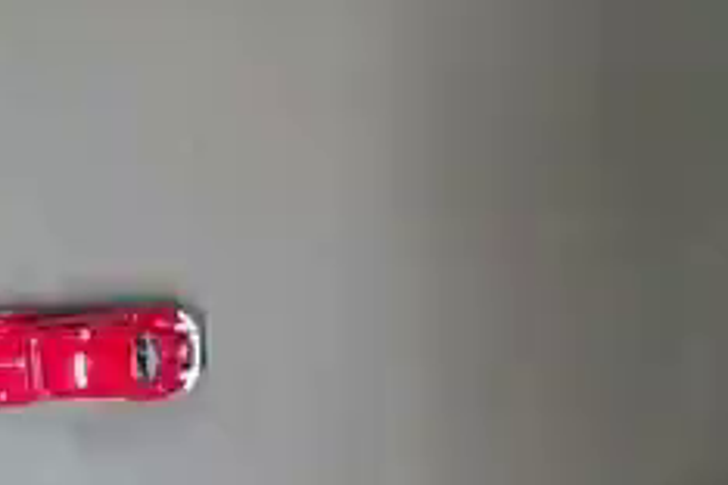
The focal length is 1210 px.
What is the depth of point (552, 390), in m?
0.610
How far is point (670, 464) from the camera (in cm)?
61.5
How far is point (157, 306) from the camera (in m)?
0.593
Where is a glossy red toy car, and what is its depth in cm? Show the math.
Pixel: (132, 352)
Opposite edges: (79, 310), (82, 400)
Apparent span = √((82 − 79)² + (400 − 310)²) = 90 px
Actual span ≈ 4.3 cm
Depth = focal length × actual span ÷ apparent span = 1210 × 4.3 ÷ 90 = 57.8 cm
